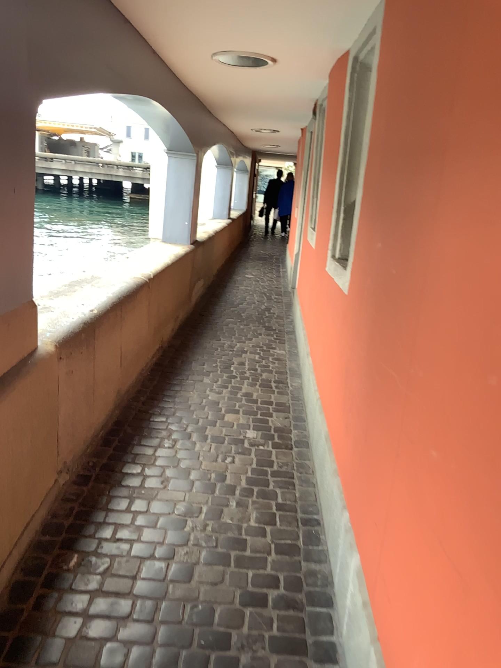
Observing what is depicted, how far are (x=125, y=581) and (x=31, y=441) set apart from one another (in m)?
0.58

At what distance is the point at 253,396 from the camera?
139 inches

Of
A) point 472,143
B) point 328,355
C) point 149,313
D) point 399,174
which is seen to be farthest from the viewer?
point 149,313

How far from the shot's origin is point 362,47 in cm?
260

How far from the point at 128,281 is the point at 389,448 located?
7.96 feet

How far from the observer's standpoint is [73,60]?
2123mm

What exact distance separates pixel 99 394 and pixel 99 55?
159cm

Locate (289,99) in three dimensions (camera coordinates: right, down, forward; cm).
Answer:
(33, -188, 460)

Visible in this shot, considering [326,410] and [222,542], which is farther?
[326,410]

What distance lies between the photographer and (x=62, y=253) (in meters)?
4.03

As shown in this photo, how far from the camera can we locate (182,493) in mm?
2438

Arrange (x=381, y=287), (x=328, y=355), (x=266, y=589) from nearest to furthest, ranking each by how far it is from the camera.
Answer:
(x=381, y=287) → (x=266, y=589) → (x=328, y=355)

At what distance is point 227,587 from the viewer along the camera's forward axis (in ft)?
6.24

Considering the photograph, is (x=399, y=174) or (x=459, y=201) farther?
(x=399, y=174)

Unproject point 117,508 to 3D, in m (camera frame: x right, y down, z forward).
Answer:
(-0.54, 0.75, 2.28)

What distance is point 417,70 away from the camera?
143cm

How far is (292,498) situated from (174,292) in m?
2.61

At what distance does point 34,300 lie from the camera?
8.75 ft

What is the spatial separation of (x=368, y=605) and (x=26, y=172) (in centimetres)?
166

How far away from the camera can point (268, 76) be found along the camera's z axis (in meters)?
3.70

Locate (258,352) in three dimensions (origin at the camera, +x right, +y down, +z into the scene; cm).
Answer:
(7, 20, 441)

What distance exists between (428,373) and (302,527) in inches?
53.1

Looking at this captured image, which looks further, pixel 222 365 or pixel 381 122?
pixel 222 365
